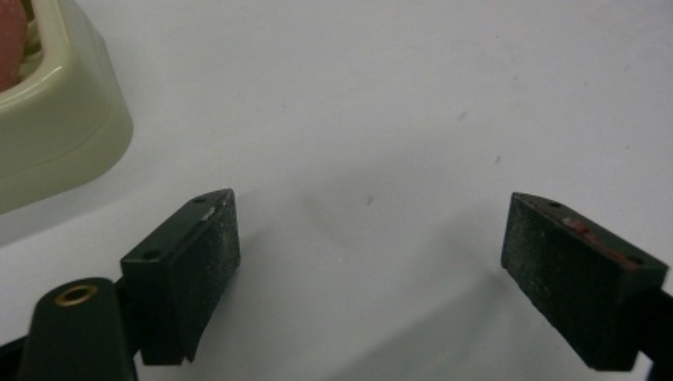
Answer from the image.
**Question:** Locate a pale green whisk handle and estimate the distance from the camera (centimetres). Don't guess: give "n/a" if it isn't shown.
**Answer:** n/a

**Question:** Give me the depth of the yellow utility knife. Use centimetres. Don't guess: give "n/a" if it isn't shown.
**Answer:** n/a

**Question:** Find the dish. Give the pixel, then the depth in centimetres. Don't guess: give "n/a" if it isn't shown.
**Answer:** <59, 130>, 9.5 centimeters

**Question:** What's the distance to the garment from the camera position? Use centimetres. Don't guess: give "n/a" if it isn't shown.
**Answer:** n/a

